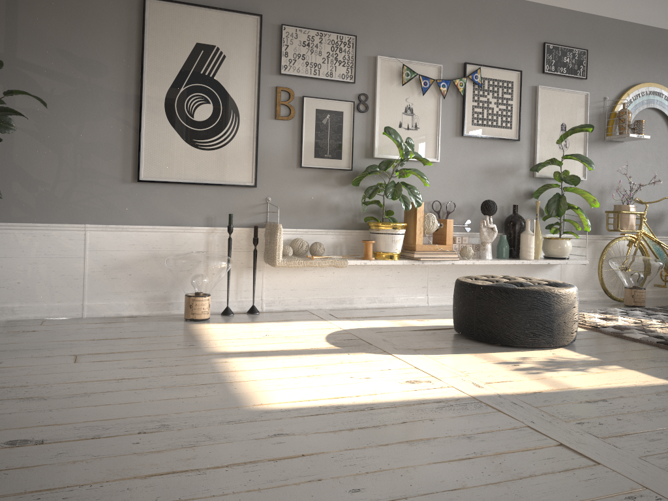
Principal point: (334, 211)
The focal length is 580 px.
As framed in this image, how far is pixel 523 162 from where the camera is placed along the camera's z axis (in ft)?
16.5

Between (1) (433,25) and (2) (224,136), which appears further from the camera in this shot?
(1) (433,25)

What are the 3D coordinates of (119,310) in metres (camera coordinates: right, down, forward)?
(-1.42, 0.66, 3.80)

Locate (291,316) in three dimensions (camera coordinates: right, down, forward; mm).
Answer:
(-291, 725, 3986)

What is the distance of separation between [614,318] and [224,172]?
301 centimetres

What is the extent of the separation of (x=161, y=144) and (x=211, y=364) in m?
1.77

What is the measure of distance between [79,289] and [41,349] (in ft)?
2.97

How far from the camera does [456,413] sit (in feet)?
6.95

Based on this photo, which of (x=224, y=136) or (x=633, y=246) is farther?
(x=633, y=246)

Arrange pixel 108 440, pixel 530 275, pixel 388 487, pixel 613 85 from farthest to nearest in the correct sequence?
pixel 613 85, pixel 530 275, pixel 108 440, pixel 388 487

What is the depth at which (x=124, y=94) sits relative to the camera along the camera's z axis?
3.82 m

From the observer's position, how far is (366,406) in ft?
7.11

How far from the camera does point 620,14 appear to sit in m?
5.42

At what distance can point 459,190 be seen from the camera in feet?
15.7

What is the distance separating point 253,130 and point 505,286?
2026 mm

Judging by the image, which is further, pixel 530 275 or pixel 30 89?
pixel 530 275

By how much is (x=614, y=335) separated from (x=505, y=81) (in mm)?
2305

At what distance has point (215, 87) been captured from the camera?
4012 millimetres

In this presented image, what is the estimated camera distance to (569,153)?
17.0 ft

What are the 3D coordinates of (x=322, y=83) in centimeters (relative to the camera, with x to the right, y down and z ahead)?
(-9, -96, 433)

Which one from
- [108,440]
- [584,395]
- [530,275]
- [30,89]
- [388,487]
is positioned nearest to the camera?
[388,487]

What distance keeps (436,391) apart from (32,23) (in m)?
3.25

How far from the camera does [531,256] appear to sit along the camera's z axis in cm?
469
